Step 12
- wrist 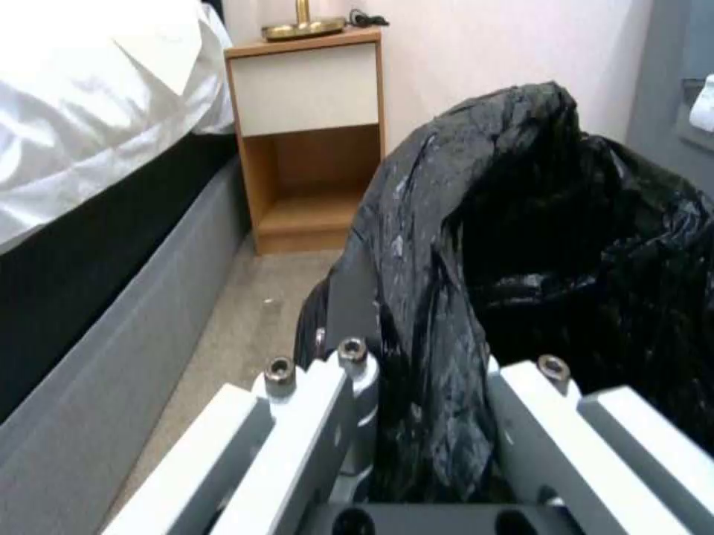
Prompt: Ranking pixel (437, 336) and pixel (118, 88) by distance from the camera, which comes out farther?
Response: pixel (118, 88)

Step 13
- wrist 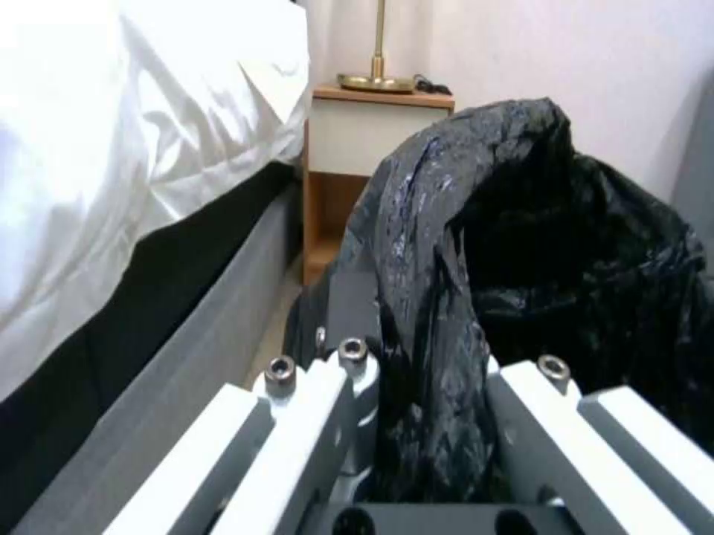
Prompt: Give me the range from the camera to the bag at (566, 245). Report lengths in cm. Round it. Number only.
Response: 20

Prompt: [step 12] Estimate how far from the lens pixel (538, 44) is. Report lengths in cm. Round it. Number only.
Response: 115

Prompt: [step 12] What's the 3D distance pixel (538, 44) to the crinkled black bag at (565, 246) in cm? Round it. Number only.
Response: 119

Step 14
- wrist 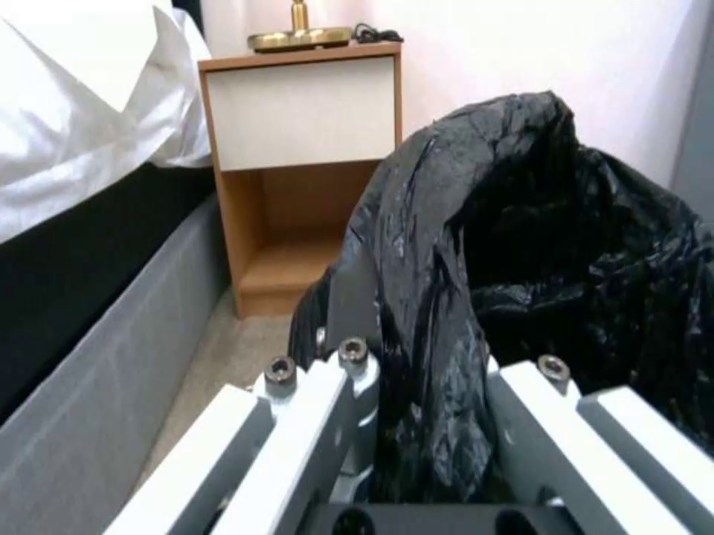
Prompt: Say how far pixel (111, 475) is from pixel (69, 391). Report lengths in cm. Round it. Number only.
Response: 12

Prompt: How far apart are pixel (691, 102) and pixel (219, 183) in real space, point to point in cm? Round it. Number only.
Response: 126

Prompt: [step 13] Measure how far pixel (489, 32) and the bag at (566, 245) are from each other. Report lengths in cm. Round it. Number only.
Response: 116

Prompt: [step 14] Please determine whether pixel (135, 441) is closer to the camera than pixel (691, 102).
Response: yes

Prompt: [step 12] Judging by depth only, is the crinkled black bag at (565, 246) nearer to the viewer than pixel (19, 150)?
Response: yes

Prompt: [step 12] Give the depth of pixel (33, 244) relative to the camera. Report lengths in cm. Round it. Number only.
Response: 48

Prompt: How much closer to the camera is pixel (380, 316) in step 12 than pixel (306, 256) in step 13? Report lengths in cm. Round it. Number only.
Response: 100

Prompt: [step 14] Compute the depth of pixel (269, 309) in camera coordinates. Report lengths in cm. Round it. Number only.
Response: 88

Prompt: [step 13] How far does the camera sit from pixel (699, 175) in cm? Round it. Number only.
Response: 114

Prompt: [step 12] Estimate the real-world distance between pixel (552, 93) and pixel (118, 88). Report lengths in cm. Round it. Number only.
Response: 63

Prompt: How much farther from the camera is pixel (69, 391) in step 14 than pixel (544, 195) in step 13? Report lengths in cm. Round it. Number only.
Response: 26

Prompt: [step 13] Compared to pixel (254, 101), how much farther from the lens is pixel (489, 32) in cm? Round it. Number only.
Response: 52

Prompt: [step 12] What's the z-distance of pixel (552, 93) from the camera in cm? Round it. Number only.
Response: 16

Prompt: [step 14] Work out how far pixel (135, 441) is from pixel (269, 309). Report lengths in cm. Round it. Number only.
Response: 37

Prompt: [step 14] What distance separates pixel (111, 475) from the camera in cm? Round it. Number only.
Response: 51

